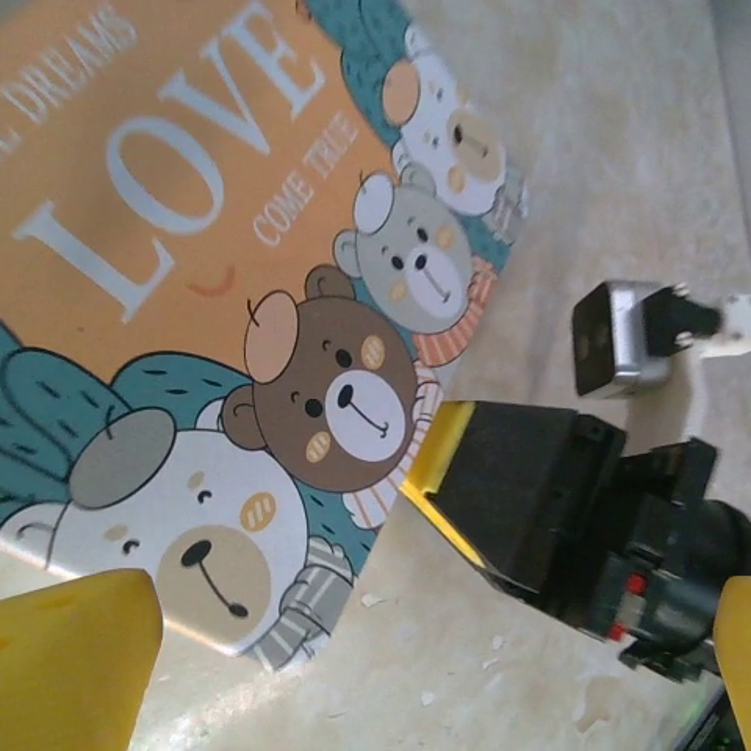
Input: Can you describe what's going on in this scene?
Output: A printed sheet or board with cartoon bears and the word LOVE lies on a pale, mottled surface. To its right are a black device with a yellow edge and a small silver and black block-like object. Yellow gripper fingertips show at the lower left and lower right edges.
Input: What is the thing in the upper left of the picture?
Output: It's a flat orange and teal mat or board printed with cartoon bears and lettering.
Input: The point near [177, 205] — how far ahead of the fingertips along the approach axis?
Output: Roughly 65 mm.
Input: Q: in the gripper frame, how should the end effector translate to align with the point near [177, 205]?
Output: Left 56 mm / up 48 mm.
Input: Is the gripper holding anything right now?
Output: Nothing that I can see.
